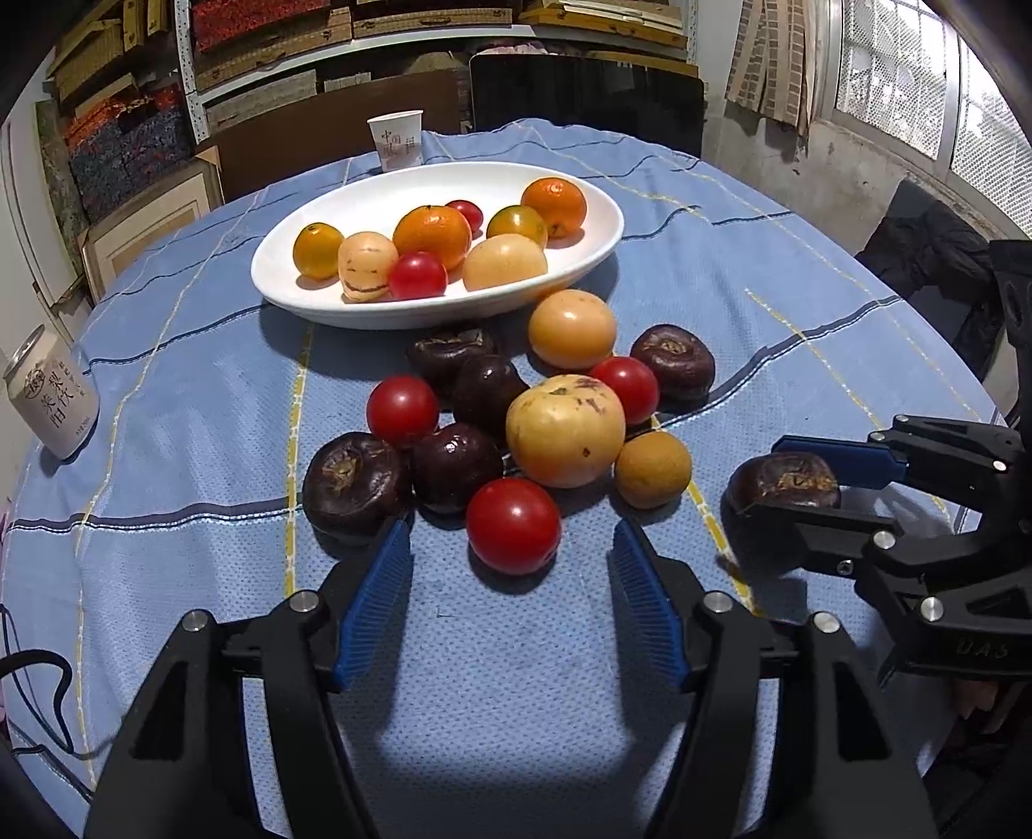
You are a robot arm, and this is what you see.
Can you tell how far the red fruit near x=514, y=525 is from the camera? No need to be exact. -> 11 cm
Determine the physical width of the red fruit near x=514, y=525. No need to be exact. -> 3 cm
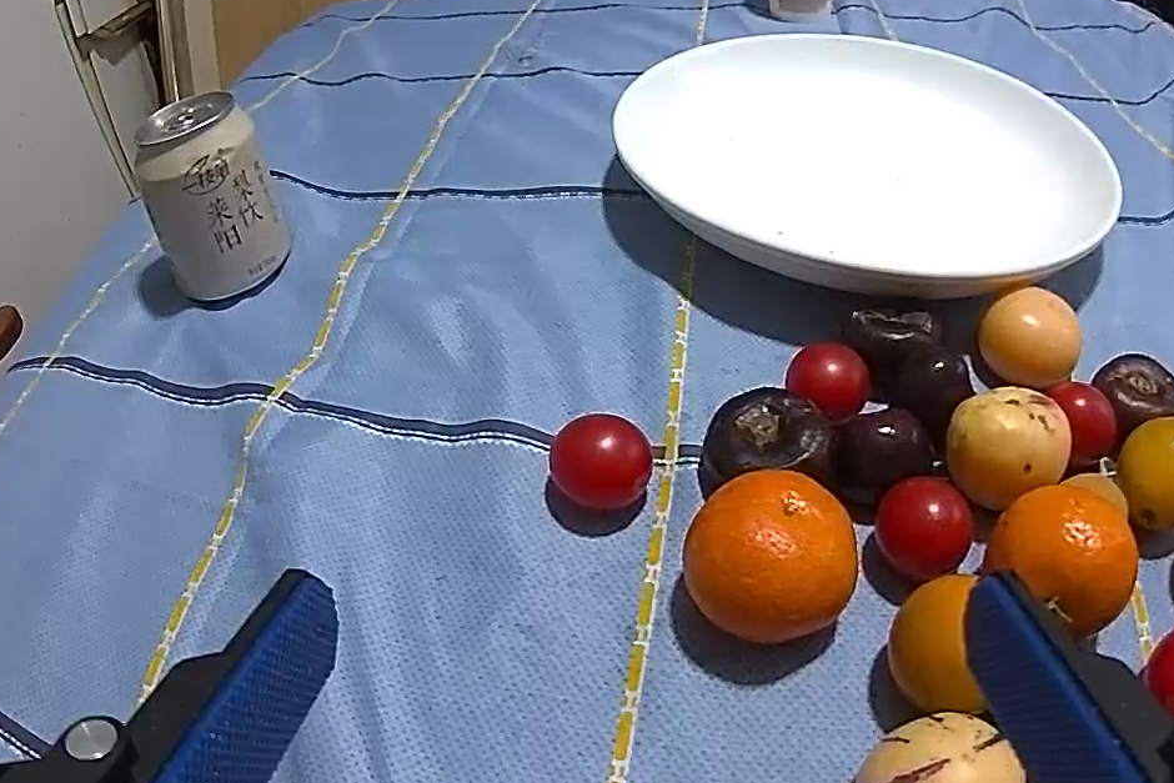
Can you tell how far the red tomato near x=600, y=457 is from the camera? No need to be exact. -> 23 cm
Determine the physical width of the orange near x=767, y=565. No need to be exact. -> 4 cm
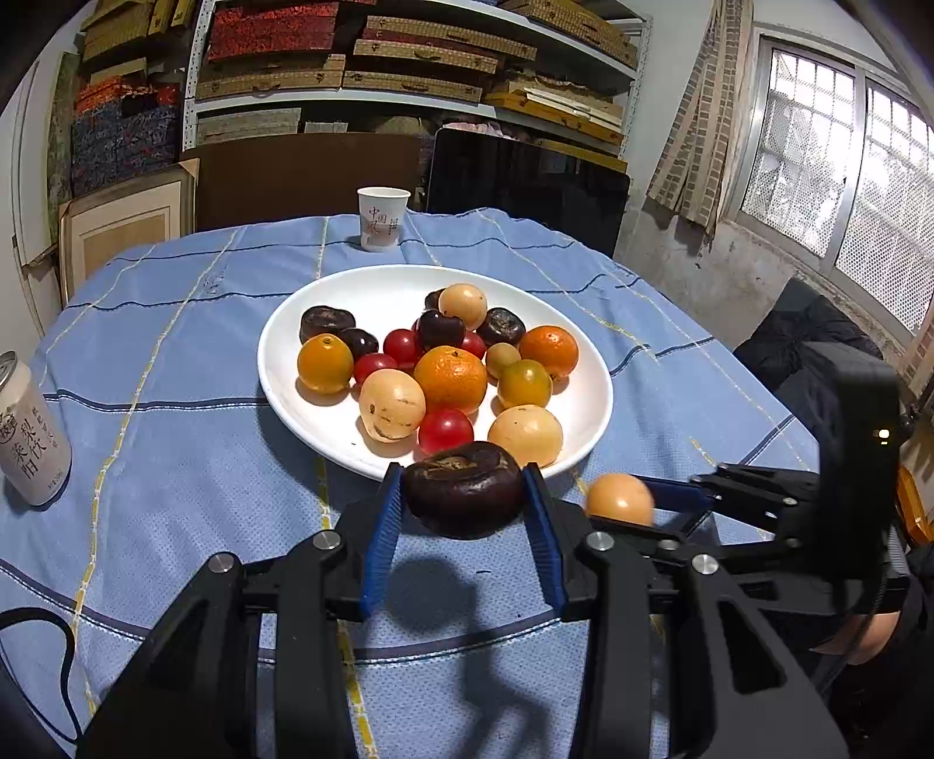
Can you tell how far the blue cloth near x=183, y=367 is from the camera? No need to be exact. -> 23 cm
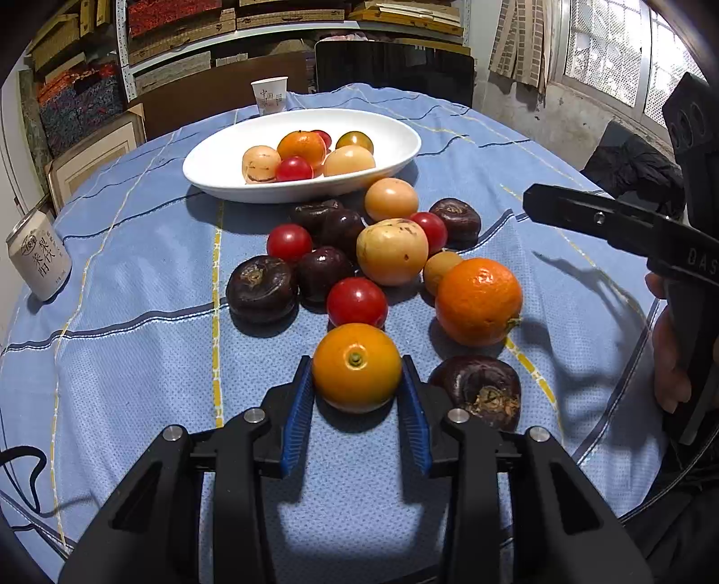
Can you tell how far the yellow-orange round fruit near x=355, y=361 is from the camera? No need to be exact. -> 10 cm
